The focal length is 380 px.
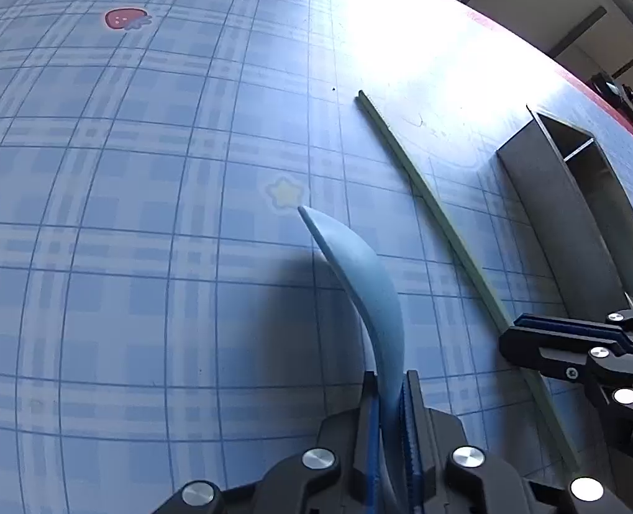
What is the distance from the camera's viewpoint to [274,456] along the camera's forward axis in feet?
0.331

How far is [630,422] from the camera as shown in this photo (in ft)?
0.247

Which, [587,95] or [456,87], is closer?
[456,87]

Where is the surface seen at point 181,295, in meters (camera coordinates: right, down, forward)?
(-0.042, 0.011, 0.113)

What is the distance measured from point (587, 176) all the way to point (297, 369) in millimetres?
283

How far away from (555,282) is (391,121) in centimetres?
13.0

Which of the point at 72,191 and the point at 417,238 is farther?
the point at 417,238

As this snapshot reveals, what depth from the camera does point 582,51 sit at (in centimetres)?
108.8

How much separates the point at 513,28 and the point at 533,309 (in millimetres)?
1368

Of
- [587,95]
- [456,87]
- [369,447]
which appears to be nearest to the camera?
[369,447]

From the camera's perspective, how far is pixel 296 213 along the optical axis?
5.57 inches

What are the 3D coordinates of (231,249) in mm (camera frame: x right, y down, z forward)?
(-28, -3, 126)

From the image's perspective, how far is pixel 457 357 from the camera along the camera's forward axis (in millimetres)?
139

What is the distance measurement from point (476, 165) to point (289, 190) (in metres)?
0.118

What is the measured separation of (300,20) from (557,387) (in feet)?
0.827

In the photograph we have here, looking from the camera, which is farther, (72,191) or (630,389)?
(72,191)

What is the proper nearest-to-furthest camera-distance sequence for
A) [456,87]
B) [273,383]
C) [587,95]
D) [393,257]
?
[273,383]
[393,257]
[456,87]
[587,95]

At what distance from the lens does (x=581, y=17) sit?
37.42 inches

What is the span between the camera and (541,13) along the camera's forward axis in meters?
0.985

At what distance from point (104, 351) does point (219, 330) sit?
0.037 m

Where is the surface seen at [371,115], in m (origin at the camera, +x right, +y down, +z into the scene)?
(0.025, -0.072, 0.184)

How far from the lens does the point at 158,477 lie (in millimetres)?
87

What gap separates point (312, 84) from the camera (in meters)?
0.179
